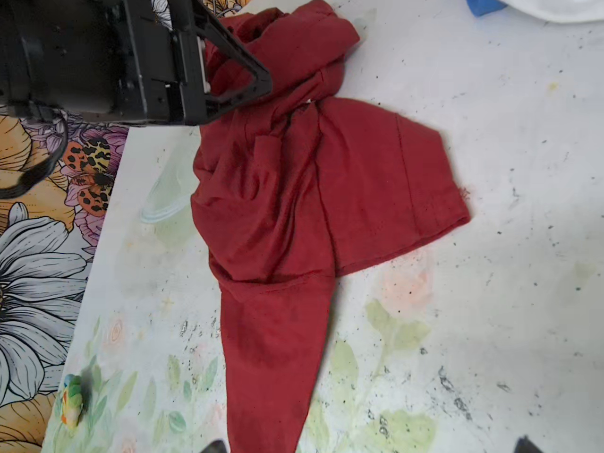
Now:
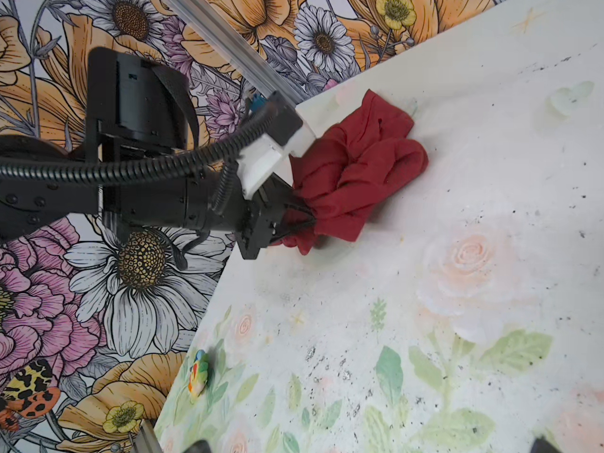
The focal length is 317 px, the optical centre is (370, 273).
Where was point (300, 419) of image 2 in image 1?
[182, 393]
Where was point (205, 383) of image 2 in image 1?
[81, 407]
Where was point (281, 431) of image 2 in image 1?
[166, 414]
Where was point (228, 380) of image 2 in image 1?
[106, 394]
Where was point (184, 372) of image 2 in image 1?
[58, 409]
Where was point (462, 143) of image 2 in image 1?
hidden
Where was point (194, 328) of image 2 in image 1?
[64, 360]
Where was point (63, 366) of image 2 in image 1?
out of view
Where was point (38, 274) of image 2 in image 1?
out of view
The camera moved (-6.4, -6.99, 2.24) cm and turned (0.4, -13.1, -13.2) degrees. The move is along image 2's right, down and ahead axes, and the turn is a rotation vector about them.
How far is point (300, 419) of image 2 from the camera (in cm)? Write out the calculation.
Match in image 1: (182, 393)
Lens distortion: small, but non-square pixels can throw off triangulation
Depth by eye ≈ 35.6 cm
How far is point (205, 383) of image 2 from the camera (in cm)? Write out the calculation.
Match in image 1: (81, 407)
Lens distortion: small, but non-square pixels can throw off triangulation
Depth by eye ≈ 51.9 cm
